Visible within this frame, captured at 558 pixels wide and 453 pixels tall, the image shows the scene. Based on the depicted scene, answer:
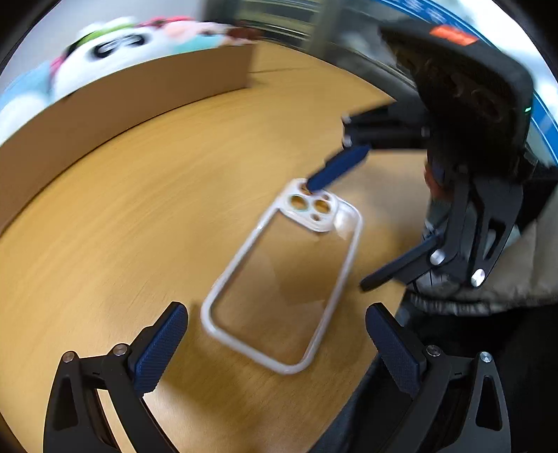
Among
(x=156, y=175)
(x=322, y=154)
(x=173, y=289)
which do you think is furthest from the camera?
(x=322, y=154)

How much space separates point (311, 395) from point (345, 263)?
4.42 inches

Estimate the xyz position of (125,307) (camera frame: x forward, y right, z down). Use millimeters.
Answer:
(119, -112, 57)

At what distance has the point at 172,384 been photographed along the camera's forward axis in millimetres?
101

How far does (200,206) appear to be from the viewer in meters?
0.179

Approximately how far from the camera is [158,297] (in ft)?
0.430

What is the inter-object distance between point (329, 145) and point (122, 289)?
28.5 cm

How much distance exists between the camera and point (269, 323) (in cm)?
14.0

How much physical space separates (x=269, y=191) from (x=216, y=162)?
64mm

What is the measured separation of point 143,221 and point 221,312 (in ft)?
0.334

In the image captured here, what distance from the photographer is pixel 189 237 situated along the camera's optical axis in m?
0.161

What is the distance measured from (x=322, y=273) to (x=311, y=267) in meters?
0.010

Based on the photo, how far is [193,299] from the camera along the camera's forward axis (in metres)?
0.137

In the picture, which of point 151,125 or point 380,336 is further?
point 151,125

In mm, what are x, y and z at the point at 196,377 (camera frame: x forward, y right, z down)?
(108, -55, 98)

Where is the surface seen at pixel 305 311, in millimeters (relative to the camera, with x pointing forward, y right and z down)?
(150, 20, 63)

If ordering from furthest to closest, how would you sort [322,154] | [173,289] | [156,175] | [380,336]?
[322,154] → [156,175] → [173,289] → [380,336]

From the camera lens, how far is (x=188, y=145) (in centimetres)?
21.6

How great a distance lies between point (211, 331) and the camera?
126mm

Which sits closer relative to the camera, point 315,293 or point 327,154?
point 315,293

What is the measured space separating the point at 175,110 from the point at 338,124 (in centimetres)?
25.4

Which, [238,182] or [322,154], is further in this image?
[322,154]

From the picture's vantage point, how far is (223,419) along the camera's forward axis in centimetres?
9.6
